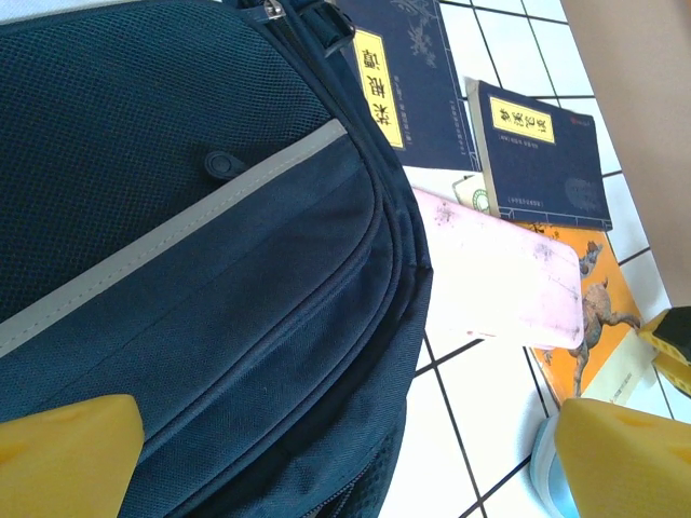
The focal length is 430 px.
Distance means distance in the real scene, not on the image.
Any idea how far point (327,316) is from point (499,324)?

167 millimeters

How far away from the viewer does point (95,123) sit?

170 millimeters

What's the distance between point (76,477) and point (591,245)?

484 millimeters

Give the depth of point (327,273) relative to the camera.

189 millimeters

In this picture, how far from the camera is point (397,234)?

219 millimeters

